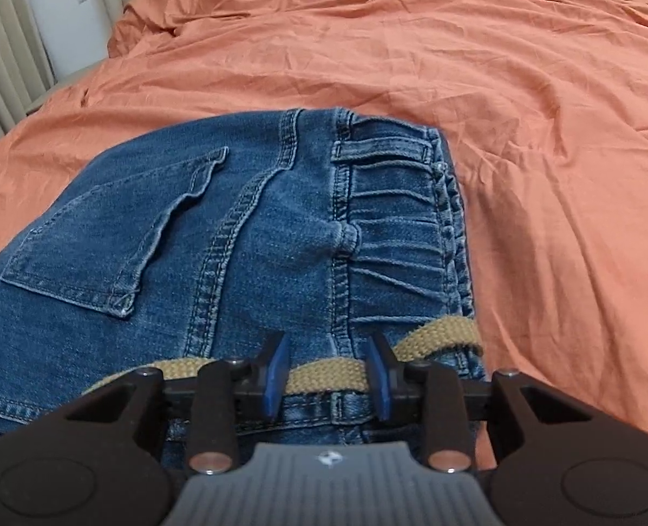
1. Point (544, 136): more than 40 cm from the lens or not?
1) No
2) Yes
1
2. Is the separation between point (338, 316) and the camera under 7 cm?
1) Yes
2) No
2
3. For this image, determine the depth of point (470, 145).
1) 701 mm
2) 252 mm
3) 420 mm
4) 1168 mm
2
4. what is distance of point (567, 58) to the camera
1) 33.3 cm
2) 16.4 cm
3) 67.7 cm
1
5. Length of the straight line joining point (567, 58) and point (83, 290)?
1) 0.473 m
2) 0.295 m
1
